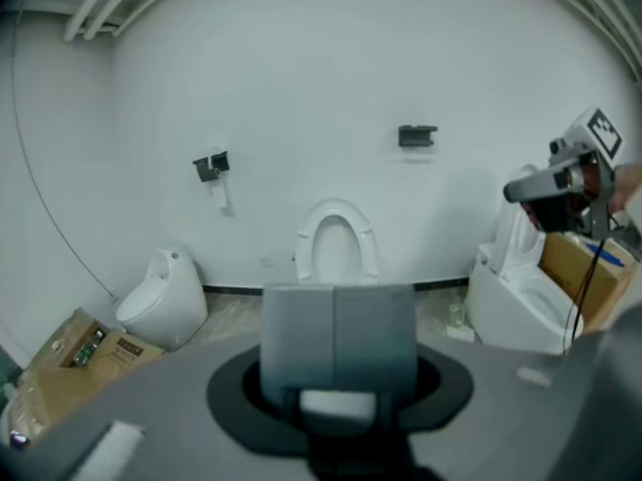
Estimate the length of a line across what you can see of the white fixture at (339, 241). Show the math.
Physical size ≈ 30.6 cm
Edge pixels: (297, 241), (374, 241)
Size in the image = 374 - 297 = 77 px
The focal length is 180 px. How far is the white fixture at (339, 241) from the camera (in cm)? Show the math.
Depth = focal length * physical size / size in the image = 180 * 30.6 / 77 = 71.5 cm
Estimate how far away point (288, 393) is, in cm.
6.1
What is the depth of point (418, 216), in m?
0.964
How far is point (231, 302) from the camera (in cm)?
129.9
